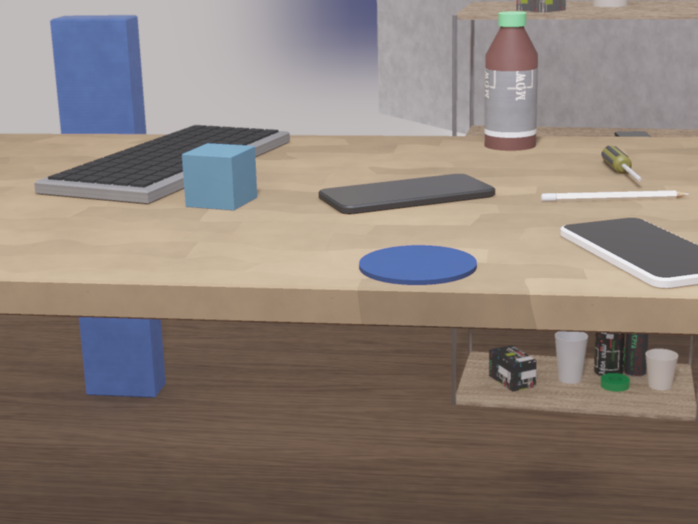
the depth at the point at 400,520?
Roughly 227cm
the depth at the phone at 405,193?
Roughly 108cm
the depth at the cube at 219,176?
Roughly 107cm
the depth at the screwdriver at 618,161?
Roughly 117cm
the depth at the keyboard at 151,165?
Roughly 119cm
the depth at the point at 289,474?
Roughly 246cm
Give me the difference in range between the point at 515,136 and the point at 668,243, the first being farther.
Roughly 37cm
